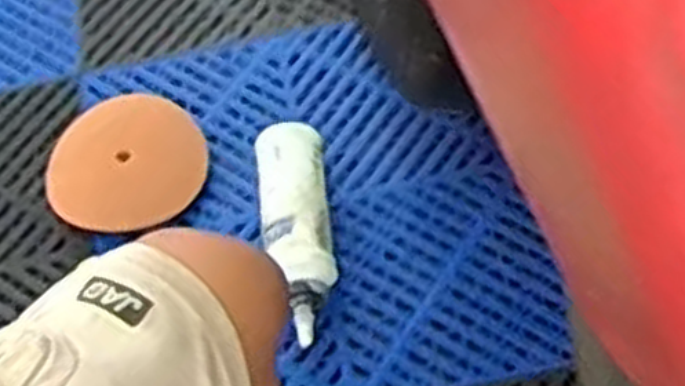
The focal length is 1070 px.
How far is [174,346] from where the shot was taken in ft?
1.78

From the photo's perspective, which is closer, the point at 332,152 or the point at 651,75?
the point at 651,75

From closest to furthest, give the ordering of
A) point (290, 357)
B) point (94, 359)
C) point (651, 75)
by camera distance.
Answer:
point (651, 75) → point (94, 359) → point (290, 357)

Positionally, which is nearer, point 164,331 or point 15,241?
point 164,331

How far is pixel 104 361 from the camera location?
53.3 centimetres

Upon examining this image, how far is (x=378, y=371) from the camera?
35.38 inches

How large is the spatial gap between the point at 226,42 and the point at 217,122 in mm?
103

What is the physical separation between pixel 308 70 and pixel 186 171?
0.17m

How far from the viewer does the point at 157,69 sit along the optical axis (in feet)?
3.56

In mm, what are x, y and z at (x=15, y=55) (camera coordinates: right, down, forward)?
(-335, -141, 1106)

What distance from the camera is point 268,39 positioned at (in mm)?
1093

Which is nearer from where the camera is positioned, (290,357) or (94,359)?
(94,359)

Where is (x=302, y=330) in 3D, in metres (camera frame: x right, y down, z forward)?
(-0.033, 0.113, 0.885)

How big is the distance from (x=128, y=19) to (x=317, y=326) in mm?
421

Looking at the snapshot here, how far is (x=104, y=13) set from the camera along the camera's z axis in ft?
3.73

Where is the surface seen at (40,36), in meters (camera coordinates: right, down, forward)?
(-0.315, -0.163, 1.123)

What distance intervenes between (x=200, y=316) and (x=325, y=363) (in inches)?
14.12

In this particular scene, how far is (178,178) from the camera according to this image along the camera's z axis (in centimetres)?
99.0

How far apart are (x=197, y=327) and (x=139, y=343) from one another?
1.22 inches

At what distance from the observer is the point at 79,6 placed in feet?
3.76

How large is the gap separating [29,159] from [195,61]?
18.8 centimetres

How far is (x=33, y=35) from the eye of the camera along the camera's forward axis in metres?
1.12

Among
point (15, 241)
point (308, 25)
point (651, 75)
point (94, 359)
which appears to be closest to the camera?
point (651, 75)
